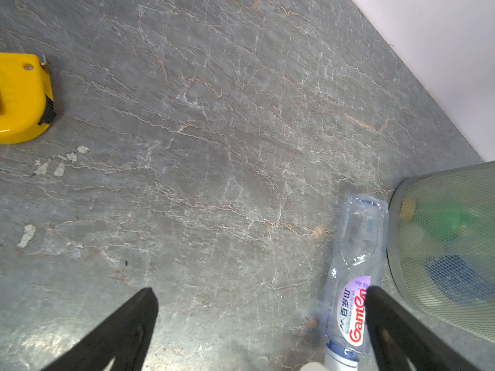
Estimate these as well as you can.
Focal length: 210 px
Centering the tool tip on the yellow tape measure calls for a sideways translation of 0.16 m left.
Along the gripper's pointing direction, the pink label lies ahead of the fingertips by 0.08 m.
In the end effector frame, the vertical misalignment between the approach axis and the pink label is 0.11 m down.
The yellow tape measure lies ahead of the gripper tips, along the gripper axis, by 0.09 m.
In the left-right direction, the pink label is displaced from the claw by 0.10 m right.
